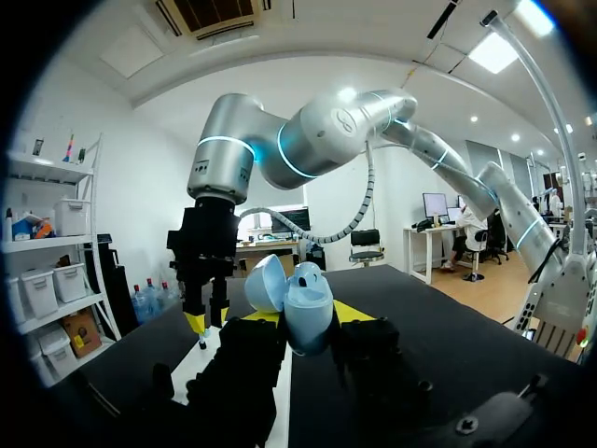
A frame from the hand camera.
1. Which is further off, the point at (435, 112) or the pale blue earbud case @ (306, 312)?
the point at (435, 112)
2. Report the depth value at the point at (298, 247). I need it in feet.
roughly 8.6 ft
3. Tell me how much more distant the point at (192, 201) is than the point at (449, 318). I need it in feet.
roughly 8.5 ft
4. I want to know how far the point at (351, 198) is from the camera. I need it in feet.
roughly 9.4 ft
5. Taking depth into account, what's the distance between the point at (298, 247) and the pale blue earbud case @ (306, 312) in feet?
roughly 8.3 ft
